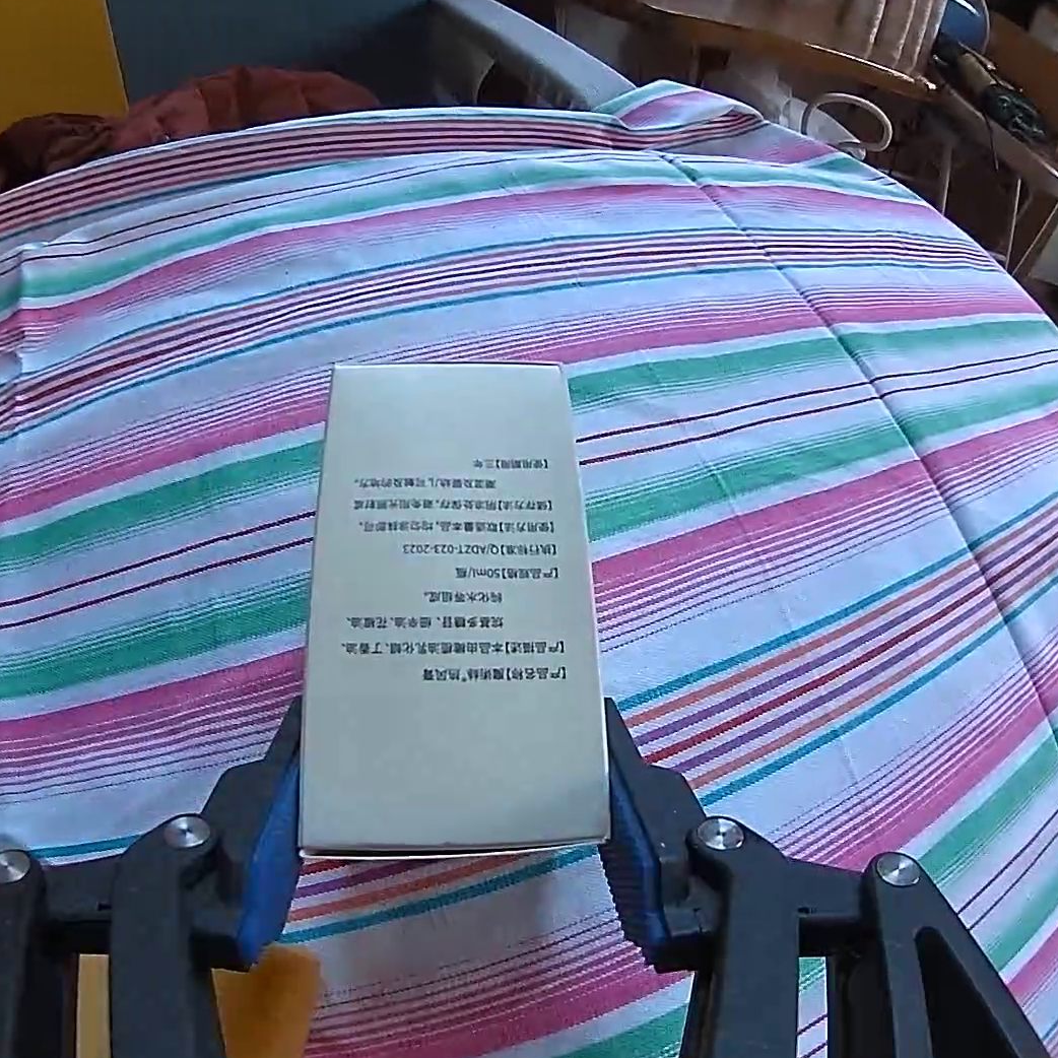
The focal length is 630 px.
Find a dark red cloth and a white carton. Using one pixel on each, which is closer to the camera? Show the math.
Dark red cloth: at (242, 96), depth ≈ 42.1 cm
White carton: at (451, 701), depth ≈ 9.9 cm
Comparison: 9.9 < 42.1
Closer: white carton
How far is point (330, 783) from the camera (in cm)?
9.4
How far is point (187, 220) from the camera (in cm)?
24.1
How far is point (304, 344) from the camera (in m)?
0.204
